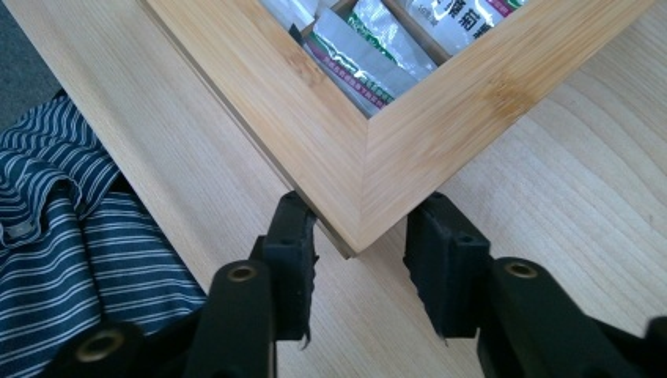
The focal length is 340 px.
The striped garment @ x=63, y=219 and the spot at pixel x=596, y=282: which one is nearer to the camera? the spot at pixel x=596, y=282
ok so the spot at pixel x=493, y=235 and the spot at pixel x=181, y=342, which one is further away from the camera in this shot the spot at pixel x=493, y=235
Please report the distance between the lens and the spot at pixel x=370, y=163. Measure in mm. No need to be exact. 89 millimetres
Say how far the striped garment @ x=63, y=219 is from the spot at pixel x=493, y=235. Measure in mm. No need to be exact. 258 millimetres
Find the depth of the spot at pixel x=54, y=240. Measure in mm. No need to be exact. 209 millimetres
